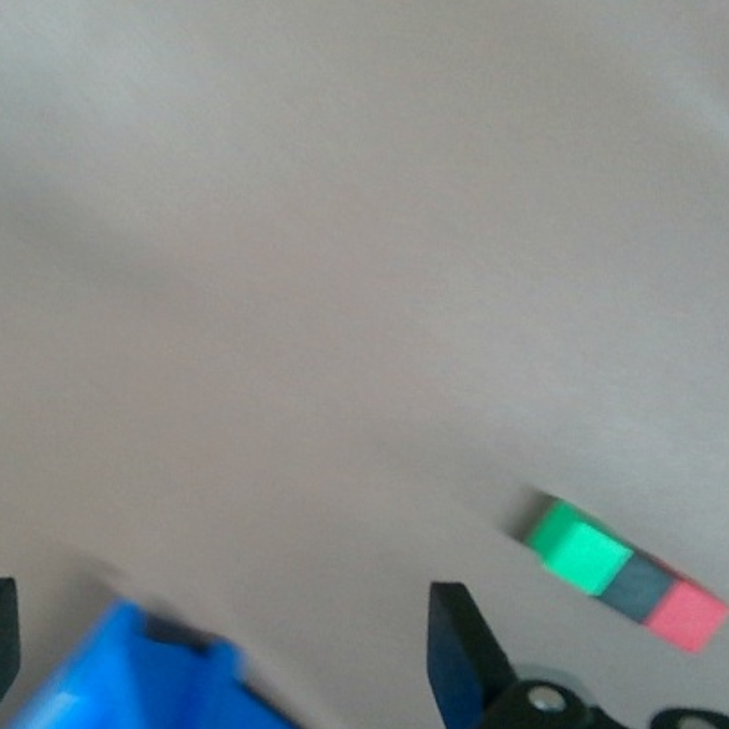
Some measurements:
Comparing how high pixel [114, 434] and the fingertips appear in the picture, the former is higher.
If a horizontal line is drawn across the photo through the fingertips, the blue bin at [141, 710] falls below it.
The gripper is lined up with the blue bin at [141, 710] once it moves 5.3 cm to the left and 12.4 cm down.
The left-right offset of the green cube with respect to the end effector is 18.2 cm to the right.
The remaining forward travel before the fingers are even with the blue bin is 16.7 cm.
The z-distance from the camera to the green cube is 39.1 cm.
